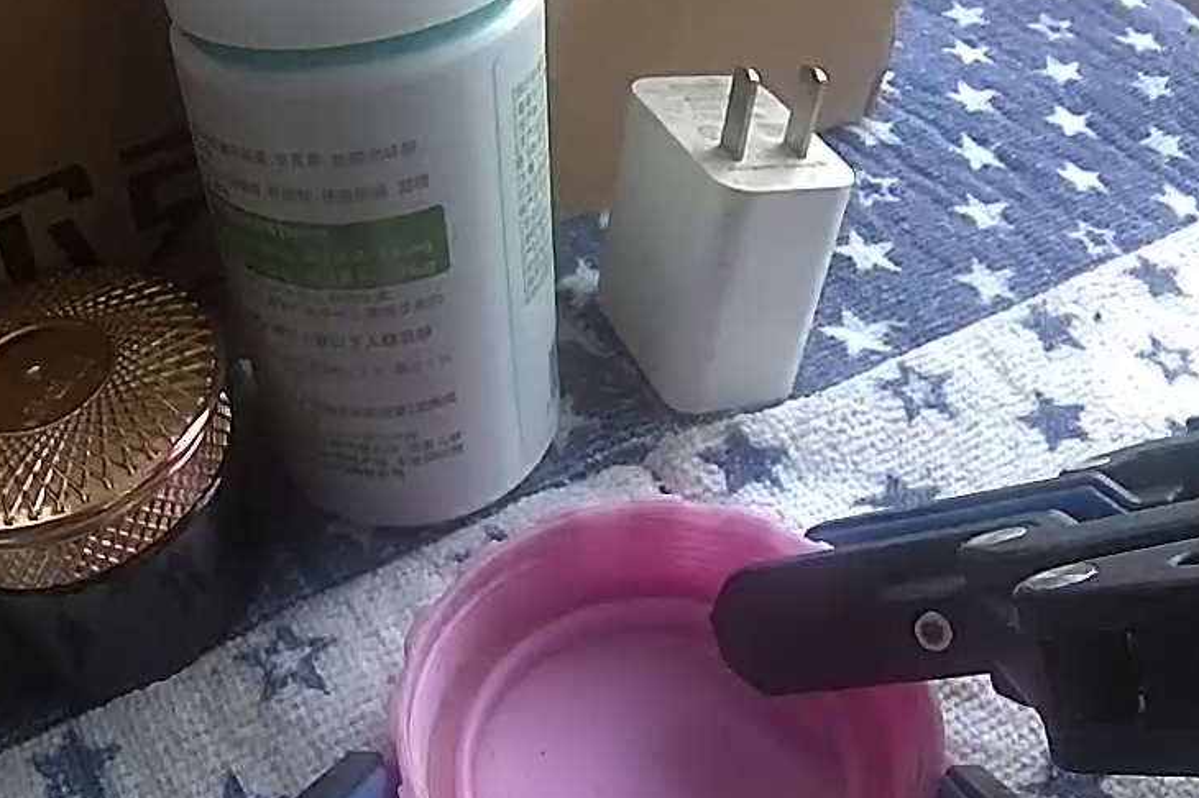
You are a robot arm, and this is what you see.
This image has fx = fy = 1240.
1. To put the blue star-patterned cloth @ (1107,224) dead centre, is aiming the camera a bit more to the right the correct fix?
Yes
2. Is the right half of the image free of the part of the blue star-patterned cloth @ (1107,224)?
No
